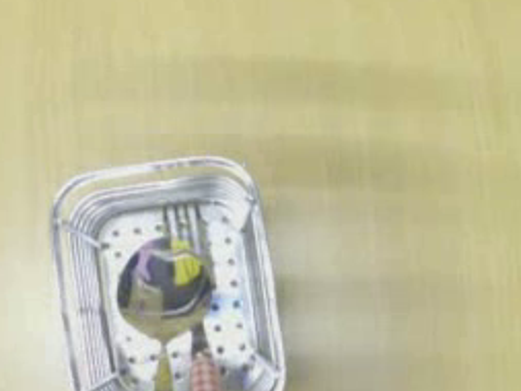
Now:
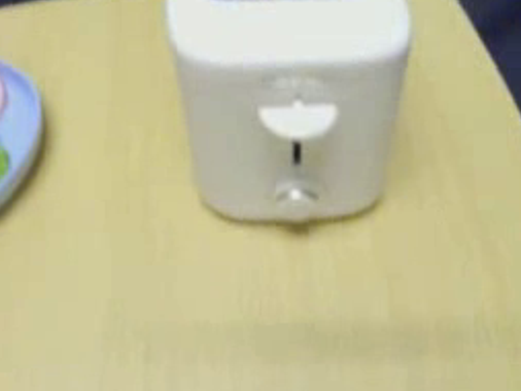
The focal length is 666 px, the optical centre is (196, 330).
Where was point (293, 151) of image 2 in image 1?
out of view
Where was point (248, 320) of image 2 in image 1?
[189, 12]
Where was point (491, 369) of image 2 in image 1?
[459, 80]
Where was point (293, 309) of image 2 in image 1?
[240, 3]
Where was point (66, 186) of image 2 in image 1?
out of view
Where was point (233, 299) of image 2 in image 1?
out of view
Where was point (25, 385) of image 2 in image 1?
out of view
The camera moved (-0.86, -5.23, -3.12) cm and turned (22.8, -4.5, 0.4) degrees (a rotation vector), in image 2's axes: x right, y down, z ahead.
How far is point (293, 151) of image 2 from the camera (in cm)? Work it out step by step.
Same point in image 1: out of view, so can't triangulate
Estimated depth ≈ 35.9 cm
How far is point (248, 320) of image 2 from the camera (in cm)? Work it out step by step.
Same point in image 1: (189, 12)
Lens distortion: too large to triangulate
Estimated depth ≈ 41.6 cm
